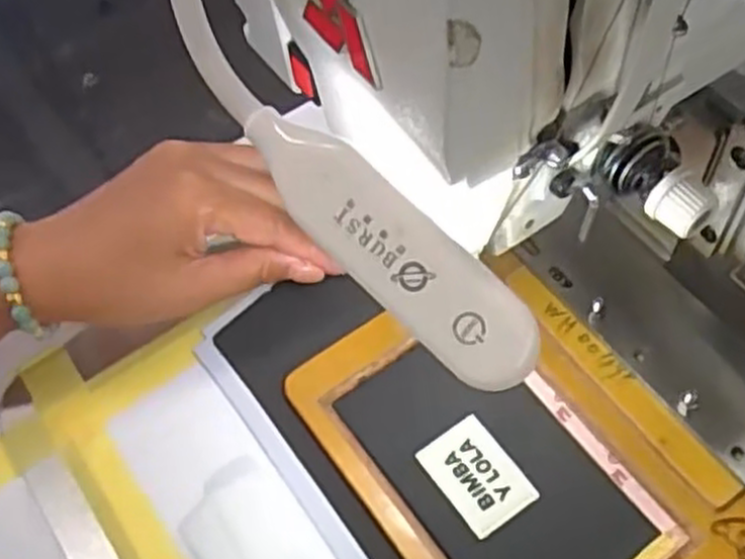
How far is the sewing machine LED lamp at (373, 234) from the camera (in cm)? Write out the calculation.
Opposite edges: (253, 113), (529, 376)
True span ≈ 11.0 cm
Span in the image = sqrt((529 - 253)^2 + (376 - 113)^2) = 381 px
Focal length ≈ 810 px
Distance from the camera = focal length * true span / span in the image = 810 * 11.0 / 381 = 23.4 cm
